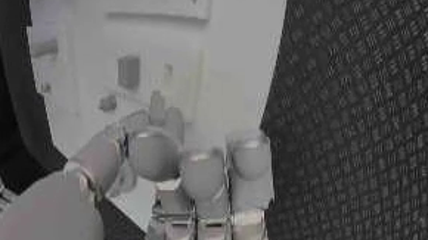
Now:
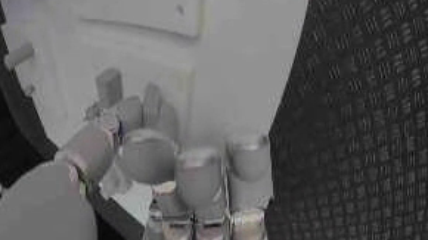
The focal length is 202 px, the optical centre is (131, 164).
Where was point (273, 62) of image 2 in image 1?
[266, 36]
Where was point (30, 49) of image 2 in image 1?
[53, 44]
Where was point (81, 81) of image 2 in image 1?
[100, 75]
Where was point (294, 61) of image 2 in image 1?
[282, 35]
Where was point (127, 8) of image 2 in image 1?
[151, 0]
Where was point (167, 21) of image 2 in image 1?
[183, 8]
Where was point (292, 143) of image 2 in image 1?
[288, 109]
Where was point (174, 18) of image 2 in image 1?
[188, 6]
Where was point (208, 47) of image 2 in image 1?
[215, 30]
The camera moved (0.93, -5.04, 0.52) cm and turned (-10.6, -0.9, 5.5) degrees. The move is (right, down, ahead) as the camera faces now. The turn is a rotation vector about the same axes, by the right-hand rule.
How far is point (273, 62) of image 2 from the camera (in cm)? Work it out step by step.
Match in image 1: (266, 36)
Lens distortion: too large to triangulate
Estimated depth ≈ 8.0 cm
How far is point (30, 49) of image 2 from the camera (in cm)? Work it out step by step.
Match in image 1: (53, 44)
Lens distortion: too large to triangulate
Estimated depth ≈ 21.3 cm
